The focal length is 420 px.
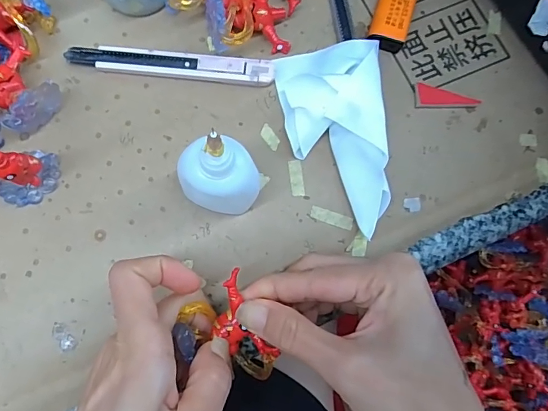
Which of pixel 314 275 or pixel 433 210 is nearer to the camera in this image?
pixel 314 275

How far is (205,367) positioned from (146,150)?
133 millimetres

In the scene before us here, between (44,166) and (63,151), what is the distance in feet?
0.048

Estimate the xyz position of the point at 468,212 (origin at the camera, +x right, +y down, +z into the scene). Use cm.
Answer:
(11.6, 0.4, 26.9)

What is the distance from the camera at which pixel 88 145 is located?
0.813 ft

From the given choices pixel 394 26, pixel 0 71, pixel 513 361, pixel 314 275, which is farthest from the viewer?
pixel 513 361

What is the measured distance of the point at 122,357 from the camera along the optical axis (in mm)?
174

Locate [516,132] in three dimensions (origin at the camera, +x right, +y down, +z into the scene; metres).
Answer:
(0.151, -0.046, 0.282)

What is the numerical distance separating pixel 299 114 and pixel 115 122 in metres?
0.114

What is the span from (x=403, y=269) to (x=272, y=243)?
80 millimetres

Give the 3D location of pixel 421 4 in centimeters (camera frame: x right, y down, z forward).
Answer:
(9.9, -13.7, 29.5)

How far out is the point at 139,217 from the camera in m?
0.244

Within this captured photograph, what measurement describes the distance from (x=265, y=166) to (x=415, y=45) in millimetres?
132

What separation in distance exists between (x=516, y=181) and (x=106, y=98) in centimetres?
26.2

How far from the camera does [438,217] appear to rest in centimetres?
26.6

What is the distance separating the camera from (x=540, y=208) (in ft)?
0.938

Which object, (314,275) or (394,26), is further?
(394,26)

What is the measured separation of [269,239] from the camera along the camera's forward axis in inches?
9.87

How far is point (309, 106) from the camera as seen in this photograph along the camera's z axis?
0.813ft

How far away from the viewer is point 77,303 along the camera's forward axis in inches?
9.10

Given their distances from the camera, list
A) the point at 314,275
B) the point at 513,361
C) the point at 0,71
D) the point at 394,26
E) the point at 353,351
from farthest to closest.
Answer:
the point at 513,361, the point at 394,26, the point at 0,71, the point at 314,275, the point at 353,351

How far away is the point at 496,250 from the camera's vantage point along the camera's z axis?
42.3 cm

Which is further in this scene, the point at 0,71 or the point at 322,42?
the point at 322,42
